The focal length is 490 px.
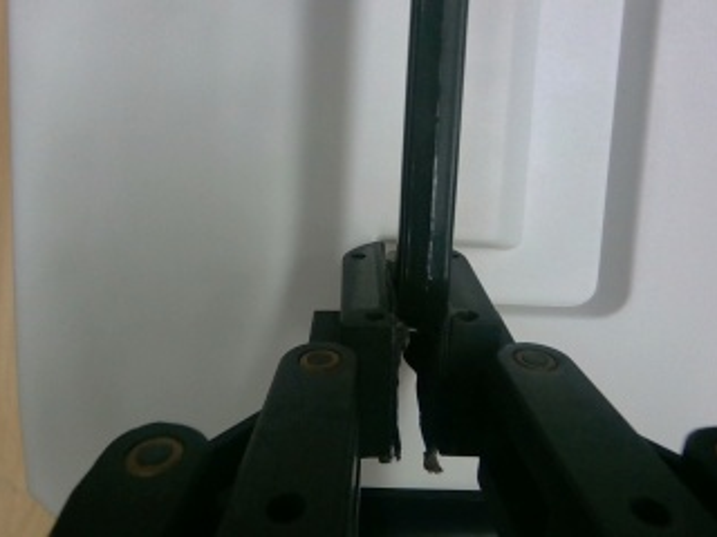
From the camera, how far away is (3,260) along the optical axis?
12.28 inches

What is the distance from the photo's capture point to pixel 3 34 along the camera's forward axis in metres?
0.291

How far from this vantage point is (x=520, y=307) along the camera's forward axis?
0.165 meters

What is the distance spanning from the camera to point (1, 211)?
1.007 feet

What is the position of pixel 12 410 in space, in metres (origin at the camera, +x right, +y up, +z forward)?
(-0.238, -0.098, 0.329)

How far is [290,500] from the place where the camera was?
51mm

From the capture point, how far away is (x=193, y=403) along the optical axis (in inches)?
6.63

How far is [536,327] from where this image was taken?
0.165m

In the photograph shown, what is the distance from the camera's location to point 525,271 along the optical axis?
164 mm

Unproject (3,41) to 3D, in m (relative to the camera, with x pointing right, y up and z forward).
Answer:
(-0.216, 0.139, 0.292)

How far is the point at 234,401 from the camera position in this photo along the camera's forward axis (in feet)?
0.551
